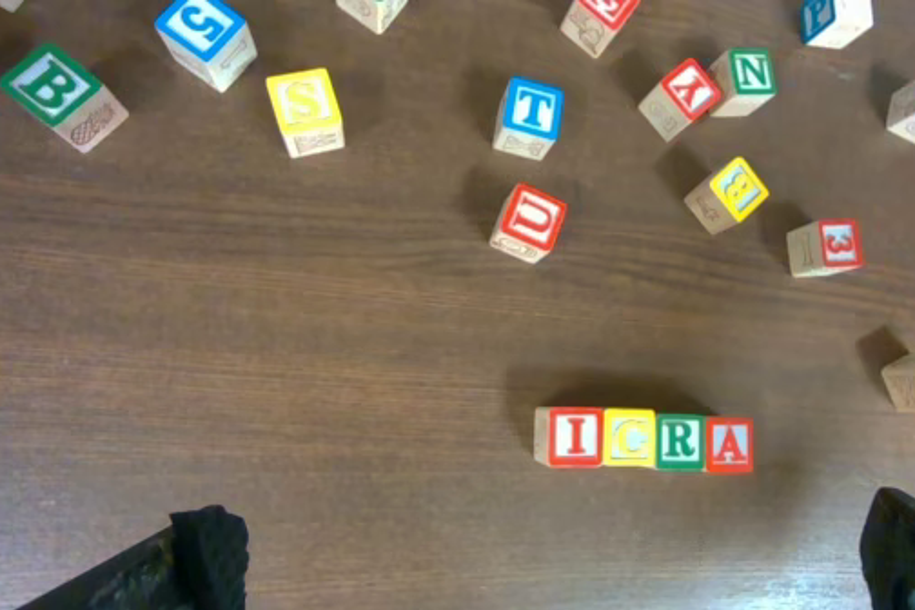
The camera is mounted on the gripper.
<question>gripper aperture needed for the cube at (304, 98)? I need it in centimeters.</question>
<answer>Roughly 3.0 cm.</answer>
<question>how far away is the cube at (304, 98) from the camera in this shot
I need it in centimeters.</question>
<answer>Roughly 29.3 cm.</answer>
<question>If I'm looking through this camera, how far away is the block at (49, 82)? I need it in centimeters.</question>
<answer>Roughly 26.5 cm.</answer>
